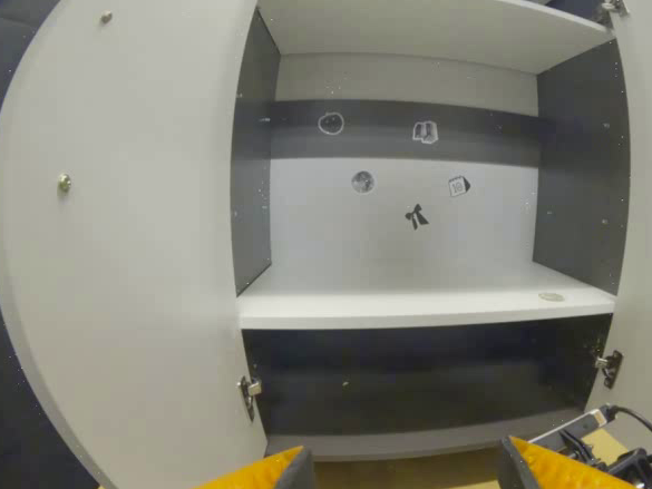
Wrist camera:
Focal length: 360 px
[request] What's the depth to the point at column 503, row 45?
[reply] 18.2 inches
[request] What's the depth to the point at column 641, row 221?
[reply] 12.1 inches
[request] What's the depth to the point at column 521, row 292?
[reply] 16.1 inches
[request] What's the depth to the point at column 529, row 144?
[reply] 22.7 inches
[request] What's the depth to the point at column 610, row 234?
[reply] 14.7 inches
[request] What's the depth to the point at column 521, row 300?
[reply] 14.8 inches
